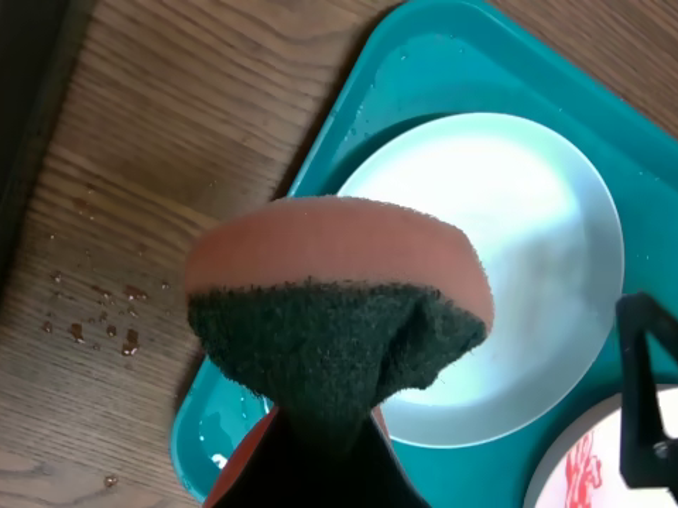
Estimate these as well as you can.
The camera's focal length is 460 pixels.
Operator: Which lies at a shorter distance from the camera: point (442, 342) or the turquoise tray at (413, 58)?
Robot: Point (442, 342).
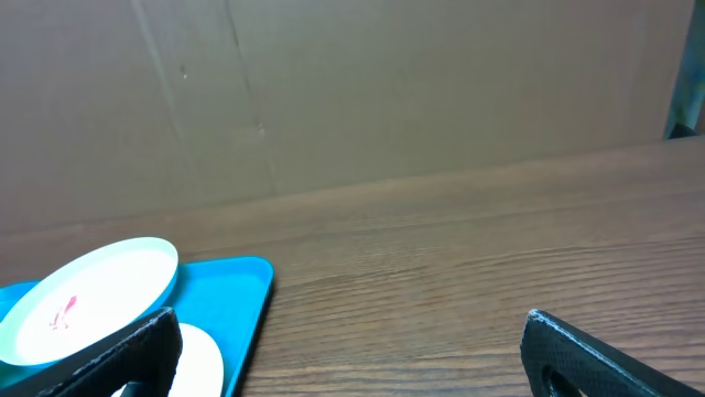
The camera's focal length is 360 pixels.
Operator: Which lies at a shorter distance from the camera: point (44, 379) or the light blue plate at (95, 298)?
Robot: Point (44, 379).
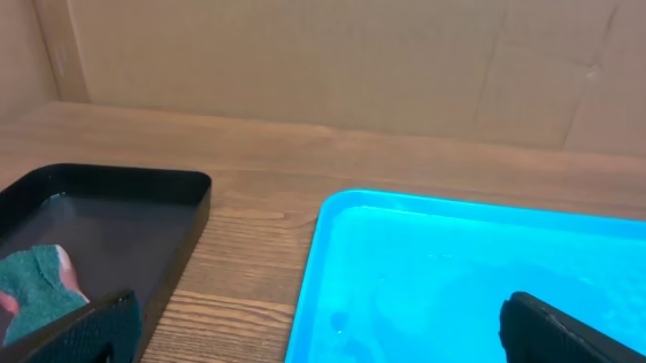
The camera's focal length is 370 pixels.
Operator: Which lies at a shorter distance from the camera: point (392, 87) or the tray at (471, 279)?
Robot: The tray at (471, 279).
